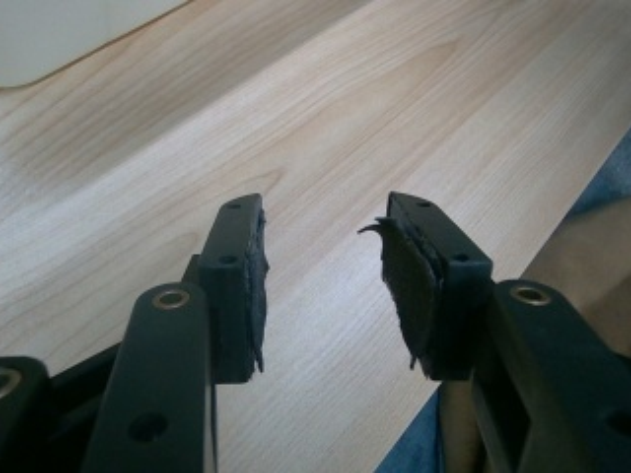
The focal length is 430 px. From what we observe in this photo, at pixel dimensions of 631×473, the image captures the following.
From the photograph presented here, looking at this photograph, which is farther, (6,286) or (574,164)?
(574,164)

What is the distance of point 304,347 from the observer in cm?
18.3

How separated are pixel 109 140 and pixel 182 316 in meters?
0.128

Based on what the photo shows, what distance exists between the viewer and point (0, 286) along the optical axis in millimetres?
144

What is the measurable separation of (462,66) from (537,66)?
0.064 metres

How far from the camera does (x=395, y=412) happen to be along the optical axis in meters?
0.194

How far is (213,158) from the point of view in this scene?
18.4cm

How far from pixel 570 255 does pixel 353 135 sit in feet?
0.621

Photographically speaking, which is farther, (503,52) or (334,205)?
(503,52)

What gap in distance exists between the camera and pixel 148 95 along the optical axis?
0.586 ft

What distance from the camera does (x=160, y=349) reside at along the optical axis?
0.062m

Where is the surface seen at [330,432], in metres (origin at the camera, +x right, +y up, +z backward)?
(0.006, -0.083, -0.180)

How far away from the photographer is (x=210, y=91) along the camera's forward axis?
190 mm

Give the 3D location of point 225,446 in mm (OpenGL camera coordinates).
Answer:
(-35, -81, -162)

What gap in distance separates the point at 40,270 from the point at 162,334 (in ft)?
0.372

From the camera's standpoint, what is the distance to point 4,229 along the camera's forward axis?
148mm

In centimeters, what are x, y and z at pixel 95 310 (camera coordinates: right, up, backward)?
(-8.1, -2.7, -15.4)

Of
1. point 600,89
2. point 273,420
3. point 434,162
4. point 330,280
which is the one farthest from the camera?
point 600,89

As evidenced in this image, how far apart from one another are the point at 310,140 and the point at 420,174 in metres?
0.063

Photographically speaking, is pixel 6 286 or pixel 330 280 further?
pixel 330 280

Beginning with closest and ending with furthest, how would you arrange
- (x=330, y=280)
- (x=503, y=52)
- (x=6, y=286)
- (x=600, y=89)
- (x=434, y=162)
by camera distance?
(x=6, y=286) < (x=330, y=280) < (x=434, y=162) < (x=503, y=52) < (x=600, y=89)

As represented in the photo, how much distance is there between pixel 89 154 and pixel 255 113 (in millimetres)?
73

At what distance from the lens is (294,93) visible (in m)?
0.207
